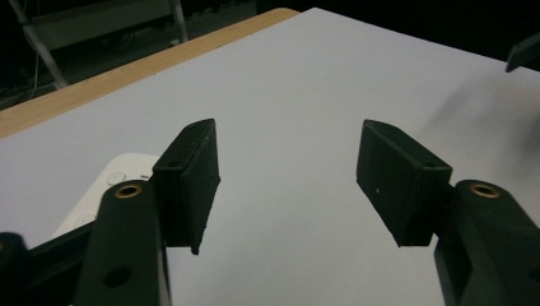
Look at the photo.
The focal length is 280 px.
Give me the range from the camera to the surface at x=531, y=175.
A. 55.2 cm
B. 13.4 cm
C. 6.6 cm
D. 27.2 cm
D
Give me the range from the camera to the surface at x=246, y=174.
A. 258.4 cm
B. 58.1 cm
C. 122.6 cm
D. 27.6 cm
D
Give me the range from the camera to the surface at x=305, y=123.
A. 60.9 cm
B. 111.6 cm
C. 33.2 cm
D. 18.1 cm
C
